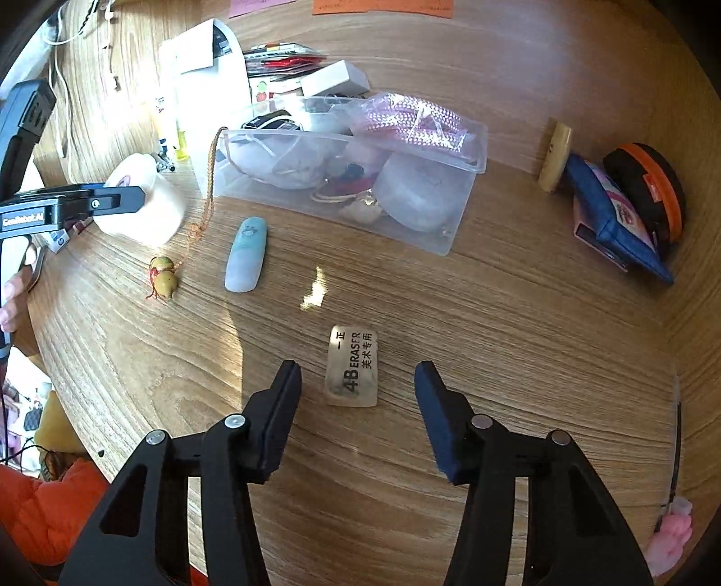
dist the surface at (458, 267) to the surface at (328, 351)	113 mm
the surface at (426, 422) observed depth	93 mm
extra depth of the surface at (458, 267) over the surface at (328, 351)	56 mm
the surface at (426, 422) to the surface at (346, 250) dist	134 mm
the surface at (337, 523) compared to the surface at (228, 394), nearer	the surface at (337, 523)
